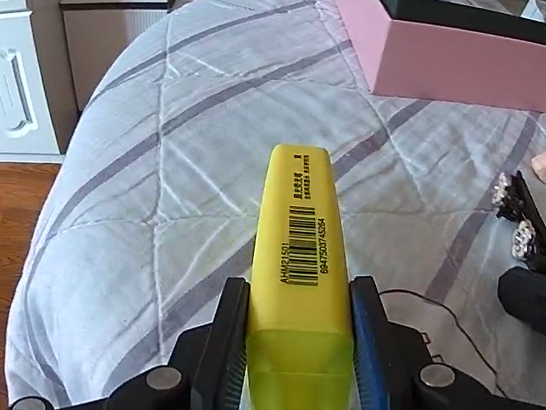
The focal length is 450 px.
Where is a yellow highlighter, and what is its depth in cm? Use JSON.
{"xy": [300, 280], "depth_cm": 11.1}
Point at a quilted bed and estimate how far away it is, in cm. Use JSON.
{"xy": [174, 162], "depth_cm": 18.0}
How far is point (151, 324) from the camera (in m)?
0.129
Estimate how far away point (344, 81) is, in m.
0.251
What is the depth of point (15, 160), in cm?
114.3
